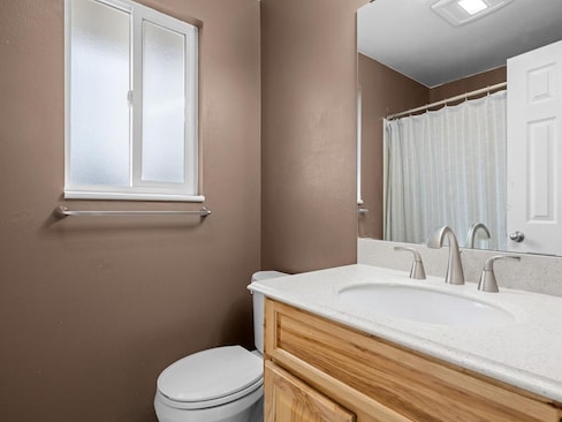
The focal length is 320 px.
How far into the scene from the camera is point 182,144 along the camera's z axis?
1.77 meters

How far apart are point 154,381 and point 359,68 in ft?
5.70

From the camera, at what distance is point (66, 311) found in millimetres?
1354

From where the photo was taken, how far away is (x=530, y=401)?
48cm

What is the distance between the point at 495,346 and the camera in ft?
1.86

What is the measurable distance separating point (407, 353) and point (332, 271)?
625 millimetres

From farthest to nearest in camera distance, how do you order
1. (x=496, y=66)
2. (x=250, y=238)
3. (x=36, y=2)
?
(x=250, y=238) > (x=36, y=2) > (x=496, y=66)

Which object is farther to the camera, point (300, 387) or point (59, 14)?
point (59, 14)

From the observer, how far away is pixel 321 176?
5.21 feet

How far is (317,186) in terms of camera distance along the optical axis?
1613mm

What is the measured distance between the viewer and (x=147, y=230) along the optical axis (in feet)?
5.07

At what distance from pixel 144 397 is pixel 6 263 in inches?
33.4

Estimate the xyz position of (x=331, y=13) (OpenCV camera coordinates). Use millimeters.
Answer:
(238, -936, 1522)

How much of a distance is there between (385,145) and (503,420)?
40.8 inches

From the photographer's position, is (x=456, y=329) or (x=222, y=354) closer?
(x=456, y=329)

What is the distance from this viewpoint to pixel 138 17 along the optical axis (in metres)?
1.62

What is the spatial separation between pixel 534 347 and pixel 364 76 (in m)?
1.17

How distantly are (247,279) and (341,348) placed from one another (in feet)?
3.89

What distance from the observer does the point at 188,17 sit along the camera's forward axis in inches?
66.8

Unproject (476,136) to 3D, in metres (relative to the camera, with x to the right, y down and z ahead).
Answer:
(0.65, -0.25, 1.08)

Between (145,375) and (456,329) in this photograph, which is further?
(145,375)

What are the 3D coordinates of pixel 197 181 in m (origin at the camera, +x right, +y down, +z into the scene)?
(-0.45, -0.16, 1.75)

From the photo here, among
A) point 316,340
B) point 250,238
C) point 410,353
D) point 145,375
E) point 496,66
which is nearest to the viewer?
point 410,353
